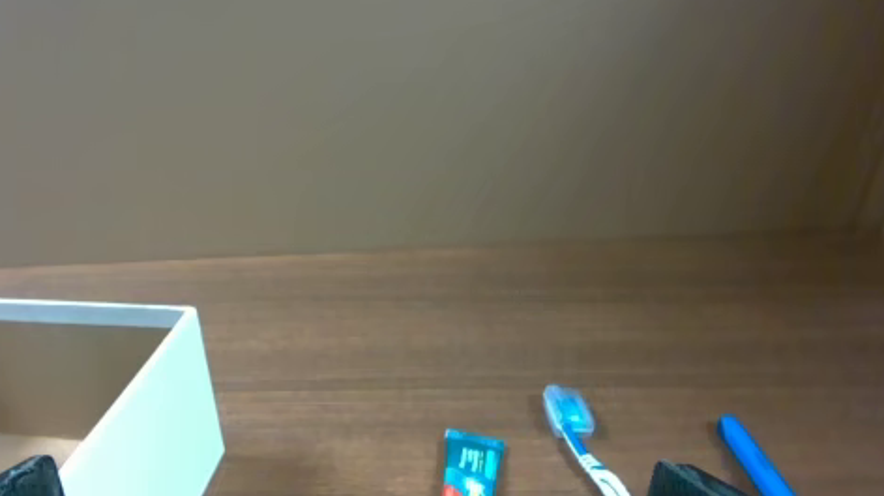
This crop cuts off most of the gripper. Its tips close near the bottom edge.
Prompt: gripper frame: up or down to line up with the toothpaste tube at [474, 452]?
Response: Go down.

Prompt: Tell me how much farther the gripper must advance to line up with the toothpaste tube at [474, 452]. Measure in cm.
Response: That'd be 20.1cm.

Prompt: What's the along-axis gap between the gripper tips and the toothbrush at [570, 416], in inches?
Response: 9.0in more.

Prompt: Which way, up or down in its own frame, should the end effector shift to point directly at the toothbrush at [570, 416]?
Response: It's down.

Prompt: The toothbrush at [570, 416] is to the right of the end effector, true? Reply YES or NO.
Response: YES.

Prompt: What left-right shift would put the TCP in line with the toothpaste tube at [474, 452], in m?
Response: Looks like 0.058m right.

